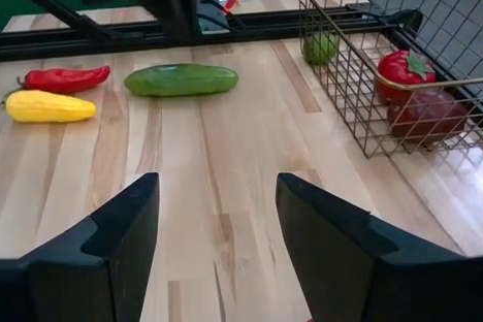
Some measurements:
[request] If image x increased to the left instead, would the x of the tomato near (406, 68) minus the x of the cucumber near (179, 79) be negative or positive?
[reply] negative
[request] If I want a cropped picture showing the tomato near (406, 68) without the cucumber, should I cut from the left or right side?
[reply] left
